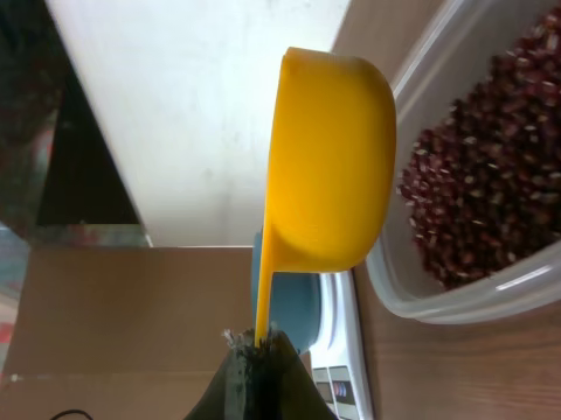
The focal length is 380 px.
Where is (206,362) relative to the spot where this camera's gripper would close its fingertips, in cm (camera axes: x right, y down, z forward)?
(-22.8, 44.0, 107.8)

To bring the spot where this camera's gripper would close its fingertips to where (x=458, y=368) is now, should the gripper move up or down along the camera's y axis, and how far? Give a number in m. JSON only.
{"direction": "down", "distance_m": 0.073}

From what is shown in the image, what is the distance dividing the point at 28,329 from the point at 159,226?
0.509m

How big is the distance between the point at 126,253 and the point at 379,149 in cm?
131.4

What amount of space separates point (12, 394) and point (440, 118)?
4.403ft

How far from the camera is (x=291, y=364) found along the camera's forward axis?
7.3 centimetres

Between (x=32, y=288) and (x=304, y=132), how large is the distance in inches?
54.20

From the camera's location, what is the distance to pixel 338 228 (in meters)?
0.100

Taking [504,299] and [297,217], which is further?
[504,299]

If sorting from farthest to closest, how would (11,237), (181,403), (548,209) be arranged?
1. (11,237)
2. (181,403)
3. (548,209)

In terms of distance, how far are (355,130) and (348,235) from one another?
0.027m

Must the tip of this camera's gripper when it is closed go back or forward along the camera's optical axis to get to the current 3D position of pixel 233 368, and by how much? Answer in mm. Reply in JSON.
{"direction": "back", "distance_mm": 24}

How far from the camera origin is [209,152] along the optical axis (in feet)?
2.574

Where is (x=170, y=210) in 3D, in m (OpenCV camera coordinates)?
(-0.308, 0.001, 1.047)

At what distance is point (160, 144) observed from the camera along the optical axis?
0.747m

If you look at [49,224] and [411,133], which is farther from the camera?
[49,224]

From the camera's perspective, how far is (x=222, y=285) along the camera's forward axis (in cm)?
128.5

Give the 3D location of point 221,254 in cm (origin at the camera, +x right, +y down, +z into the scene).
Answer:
(-20.8, 15.8, 133.4)

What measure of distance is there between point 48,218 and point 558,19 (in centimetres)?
143.5

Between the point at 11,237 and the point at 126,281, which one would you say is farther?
the point at 11,237

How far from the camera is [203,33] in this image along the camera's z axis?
510 mm

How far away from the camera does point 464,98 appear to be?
0.190m

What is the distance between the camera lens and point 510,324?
217 millimetres

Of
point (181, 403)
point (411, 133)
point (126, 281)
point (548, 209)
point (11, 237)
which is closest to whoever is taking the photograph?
point (548, 209)

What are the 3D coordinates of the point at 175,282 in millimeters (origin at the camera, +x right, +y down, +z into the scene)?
(-351, 245, 1261)

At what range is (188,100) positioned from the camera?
63.3 centimetres

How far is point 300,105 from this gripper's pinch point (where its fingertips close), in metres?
0.062
